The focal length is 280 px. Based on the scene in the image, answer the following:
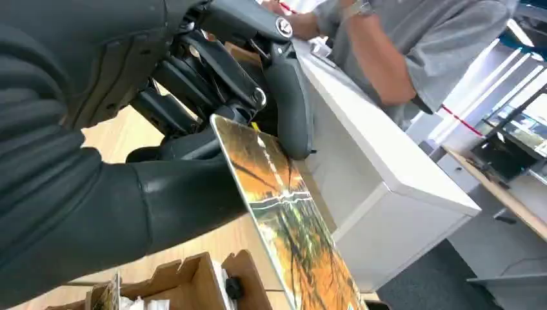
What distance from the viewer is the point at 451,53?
0.637 metres

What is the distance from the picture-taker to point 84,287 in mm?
296

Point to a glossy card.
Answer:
(290,226)

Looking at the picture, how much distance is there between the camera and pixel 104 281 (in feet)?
1.019

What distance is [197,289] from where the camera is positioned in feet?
1.150
